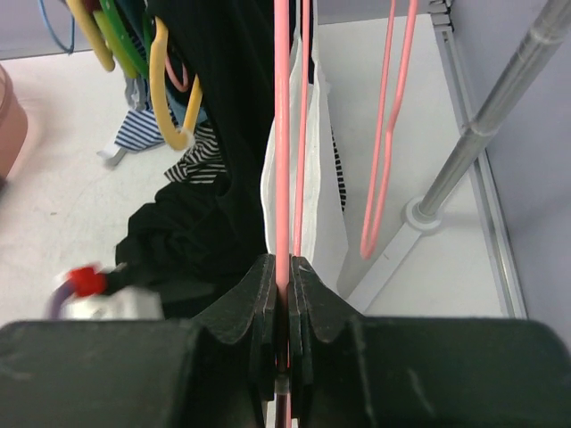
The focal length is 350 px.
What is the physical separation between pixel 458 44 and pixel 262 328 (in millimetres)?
758

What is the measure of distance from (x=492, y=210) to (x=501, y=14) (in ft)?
1.003

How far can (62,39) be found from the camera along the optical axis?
2.357 ft

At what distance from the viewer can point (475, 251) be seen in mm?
524

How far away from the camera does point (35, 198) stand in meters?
0.616

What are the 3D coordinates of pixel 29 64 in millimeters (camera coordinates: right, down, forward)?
(-523, -306, 715)

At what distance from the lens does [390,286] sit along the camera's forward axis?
0.518 m

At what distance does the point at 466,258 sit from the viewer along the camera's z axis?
0.522m

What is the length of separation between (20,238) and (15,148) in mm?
161

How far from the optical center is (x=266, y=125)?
35.6 centimetres

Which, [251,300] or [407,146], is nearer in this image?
[251,300]

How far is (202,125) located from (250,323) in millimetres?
445

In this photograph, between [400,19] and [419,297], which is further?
[400,19]

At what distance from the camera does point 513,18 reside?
512 millimetres

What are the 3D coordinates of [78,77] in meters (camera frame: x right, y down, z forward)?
(-0.409, -0.272, 0.695)

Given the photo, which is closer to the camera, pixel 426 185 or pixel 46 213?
pixel 426 185

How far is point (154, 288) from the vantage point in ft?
1.021

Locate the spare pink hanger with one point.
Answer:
[368,245]
